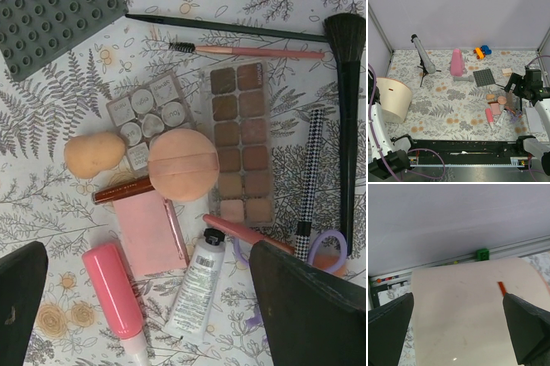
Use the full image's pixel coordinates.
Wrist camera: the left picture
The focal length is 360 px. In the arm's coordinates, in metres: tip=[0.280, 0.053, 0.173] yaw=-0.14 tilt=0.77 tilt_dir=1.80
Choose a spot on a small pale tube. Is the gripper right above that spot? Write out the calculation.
Small pale tube: pixel (197, 284)
Where the gripper would land: (215, 193)
Offset right in the picture: about -0.010 m
Offset up in the picture: about -0.078 m
Picture right, in the arm's axes = (cos(yaw), sin(yaw)) = (cos(-0.14), sin(-0.14)) = (0.990, -0.140)
Picture up, in the arm's axes = (-sin(yaw), cos(yaw)) = (0.140, 0.990)
Move = offset right * picture right + offset up * picture up = -0.010 * (0.990, -0.140) + (-0.078) * (0.140, 0.990) = (-0.021, -0.076) m
Goal = tip + move = (0.280, 0.053) + (-0.021, -0.076) = (0.259, -0.023) m
Length of the move = sqrt((-0.021)^2 + (-0.076)^2) = 0.079 m
Lined up (within 0.02 m)? 0.079 >= 0.02, so no
